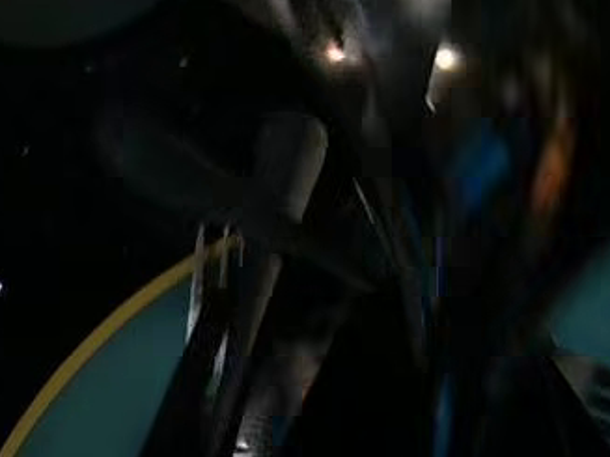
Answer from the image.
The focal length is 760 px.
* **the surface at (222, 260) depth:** 169 mm
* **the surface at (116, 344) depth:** 186 mm
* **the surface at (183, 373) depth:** 155 mm
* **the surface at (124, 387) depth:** 179 mm
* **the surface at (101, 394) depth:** 179 mm
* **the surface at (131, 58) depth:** 302 mm
